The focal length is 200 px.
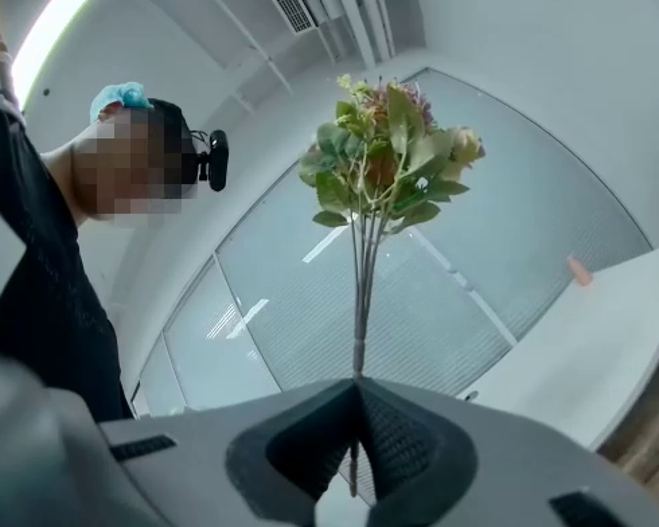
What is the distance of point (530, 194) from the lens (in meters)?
0.709

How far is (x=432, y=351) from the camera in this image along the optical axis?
745mm

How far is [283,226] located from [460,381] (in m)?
1.177

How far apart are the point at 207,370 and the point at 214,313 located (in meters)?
0.369

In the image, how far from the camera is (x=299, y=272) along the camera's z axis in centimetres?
103.6

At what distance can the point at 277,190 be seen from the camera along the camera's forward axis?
124.7 cm

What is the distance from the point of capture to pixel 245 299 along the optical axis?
112.2cm

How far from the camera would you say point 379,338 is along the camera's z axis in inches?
32.98

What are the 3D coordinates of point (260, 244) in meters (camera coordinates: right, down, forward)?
(-0.408, -0.117, 1.179)

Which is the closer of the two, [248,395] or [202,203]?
[248,395]

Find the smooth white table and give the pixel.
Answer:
[619, 320]

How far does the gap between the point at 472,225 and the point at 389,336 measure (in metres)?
0.648

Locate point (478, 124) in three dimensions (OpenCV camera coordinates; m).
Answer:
(0.840, -0.841, 0.889)

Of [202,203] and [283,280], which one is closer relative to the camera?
[283,280]

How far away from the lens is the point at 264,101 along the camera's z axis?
62.15 inches

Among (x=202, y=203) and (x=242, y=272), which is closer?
(x=242, y=272)

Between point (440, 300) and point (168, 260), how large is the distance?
1.960m

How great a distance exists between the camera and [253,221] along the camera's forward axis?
1249mm
